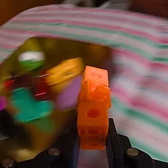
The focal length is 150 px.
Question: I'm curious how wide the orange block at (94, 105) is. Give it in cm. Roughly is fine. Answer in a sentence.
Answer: The orange block at (94, 105) is roughly 2 centimeters across.

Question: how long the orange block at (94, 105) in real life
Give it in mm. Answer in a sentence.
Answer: In real life, the orange block at (94, 105) is about 65 millimeters long.

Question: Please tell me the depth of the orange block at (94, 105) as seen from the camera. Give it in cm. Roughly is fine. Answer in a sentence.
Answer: The estimated depth of the orange block at (94, 105) from the camera is 10 centimeters.

